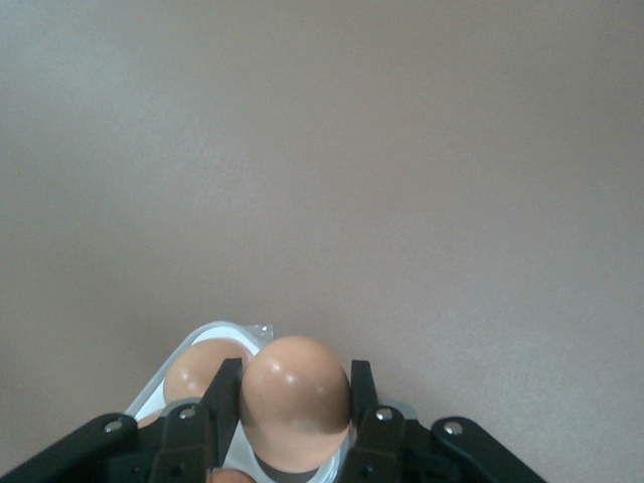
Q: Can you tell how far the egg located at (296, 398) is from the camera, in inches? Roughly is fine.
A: The camera sees the egg located at (296, 398) at a depth of 5 in.
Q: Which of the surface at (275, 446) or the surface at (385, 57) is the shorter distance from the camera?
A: Between the surface at (275, 446) and the surface at (385, 57), the lens is nearest to the surface at (275, 446).
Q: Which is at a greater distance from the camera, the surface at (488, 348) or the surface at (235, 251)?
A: Checking the surface at (488, 348) against the surface at (235, 251), the farther from the camera turns out to be the surface at (235, 251).
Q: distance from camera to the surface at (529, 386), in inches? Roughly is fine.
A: Measured from the camera, the surface at (529, 386) is 8 in away.
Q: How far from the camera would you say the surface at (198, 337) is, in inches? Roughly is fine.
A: Measured from the camera, the surface at (198, 337) is 8 in away.
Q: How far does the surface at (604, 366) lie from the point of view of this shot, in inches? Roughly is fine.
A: The estimated depth of the surface at (604, 366) from the camera is 8 in.
